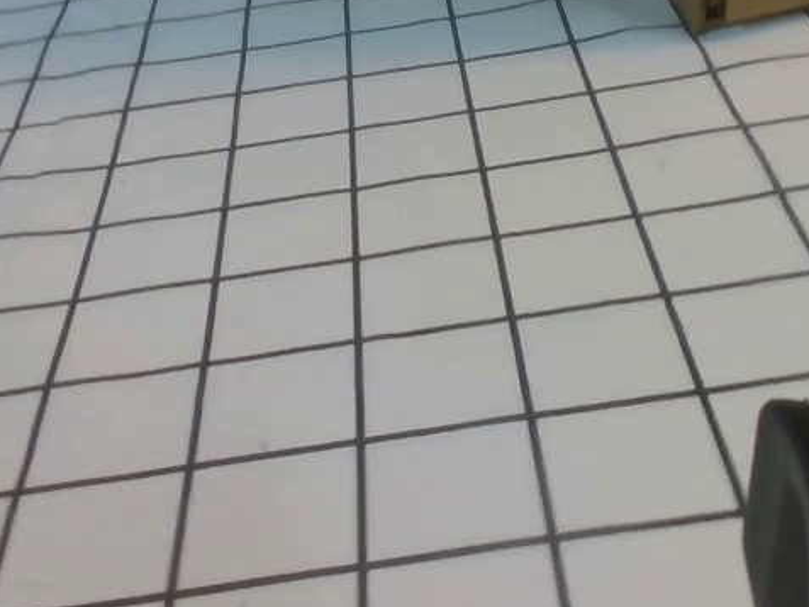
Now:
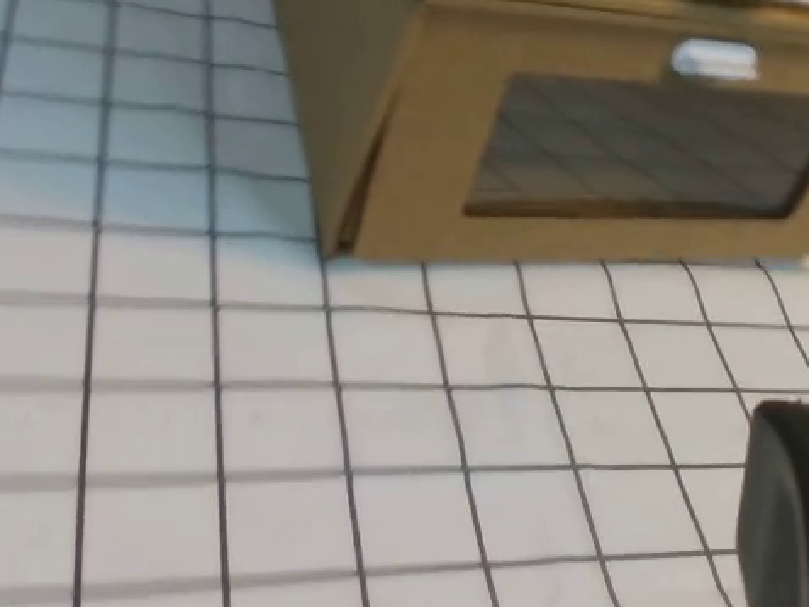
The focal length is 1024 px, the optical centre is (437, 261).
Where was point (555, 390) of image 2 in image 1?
out of view
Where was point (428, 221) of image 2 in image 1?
out of view
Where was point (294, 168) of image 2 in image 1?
out of view
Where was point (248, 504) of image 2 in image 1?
[675, 232]
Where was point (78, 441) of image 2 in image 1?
[485, 211]
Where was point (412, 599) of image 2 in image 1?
out of view
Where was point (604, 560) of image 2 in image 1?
out of view
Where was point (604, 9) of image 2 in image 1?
out of view
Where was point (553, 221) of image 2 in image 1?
out of view
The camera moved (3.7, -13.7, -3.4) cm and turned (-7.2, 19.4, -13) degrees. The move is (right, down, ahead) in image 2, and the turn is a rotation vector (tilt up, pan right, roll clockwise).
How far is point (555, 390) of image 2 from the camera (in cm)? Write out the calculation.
Match in image 1: out of view, so can't triangulate
Depth ≈ 45.2 cm
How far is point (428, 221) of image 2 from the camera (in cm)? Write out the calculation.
Match in image 1: out of view, so can't triangulate
Depth ≈ 45.1 cm
